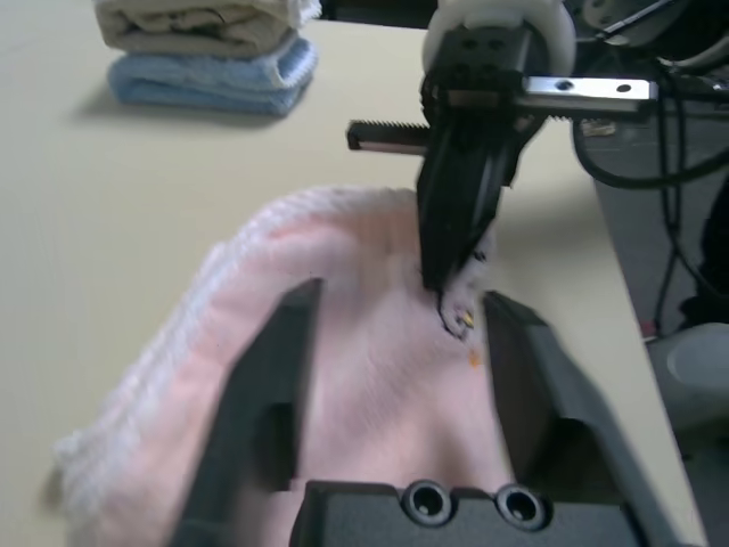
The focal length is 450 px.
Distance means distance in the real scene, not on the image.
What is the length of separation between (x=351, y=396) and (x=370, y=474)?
1.12 inches

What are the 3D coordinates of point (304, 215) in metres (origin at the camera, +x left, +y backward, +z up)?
(0.031, -0.231, 0.031)

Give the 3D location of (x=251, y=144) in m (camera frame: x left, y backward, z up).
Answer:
(0.088, -0.347, 0.102)

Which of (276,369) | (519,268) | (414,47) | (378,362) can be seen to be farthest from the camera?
(414,47)

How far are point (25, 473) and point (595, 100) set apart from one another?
26.6cm

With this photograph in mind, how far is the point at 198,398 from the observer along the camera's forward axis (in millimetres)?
160

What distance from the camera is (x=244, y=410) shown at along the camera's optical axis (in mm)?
75

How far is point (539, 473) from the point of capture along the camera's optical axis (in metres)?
0.087

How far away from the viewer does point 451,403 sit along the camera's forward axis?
6.97 inches

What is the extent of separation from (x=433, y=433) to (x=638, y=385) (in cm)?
10.7

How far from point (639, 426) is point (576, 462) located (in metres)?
0.139

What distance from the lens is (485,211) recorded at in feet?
0.606

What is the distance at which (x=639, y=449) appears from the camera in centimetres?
18.3

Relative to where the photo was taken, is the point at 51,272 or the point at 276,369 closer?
the point at 276,369

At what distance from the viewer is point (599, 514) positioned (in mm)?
61

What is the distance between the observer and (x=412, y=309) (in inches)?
7.75

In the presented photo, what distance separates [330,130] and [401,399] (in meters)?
0.258

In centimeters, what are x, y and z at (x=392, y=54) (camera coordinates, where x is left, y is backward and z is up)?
(-2.9, -49.3, 24.3)

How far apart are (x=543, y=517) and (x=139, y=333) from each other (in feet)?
0.680

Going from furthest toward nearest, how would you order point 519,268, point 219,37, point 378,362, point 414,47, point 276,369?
point 414,47, point 219,37, point 519,268, point 378,362, point 276,369

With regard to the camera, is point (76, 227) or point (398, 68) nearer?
point (76, 227)

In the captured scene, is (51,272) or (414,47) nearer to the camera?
(51,272)

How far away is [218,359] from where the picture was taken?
0.566ft
